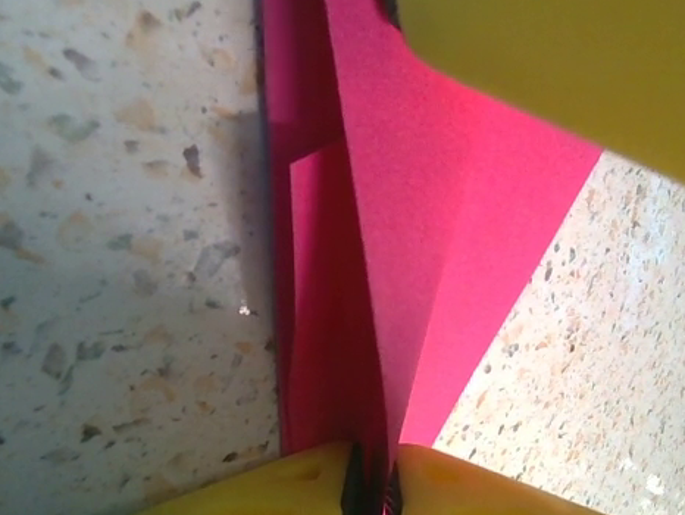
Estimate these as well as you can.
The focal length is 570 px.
depth order the surface at (474,58) vs the surface at (106,423) - farther = The surface at (106,423)
distance the surface at (478,267) to the surface at (474,58) = 66mm
range to the surface at (343,183) = 78mm
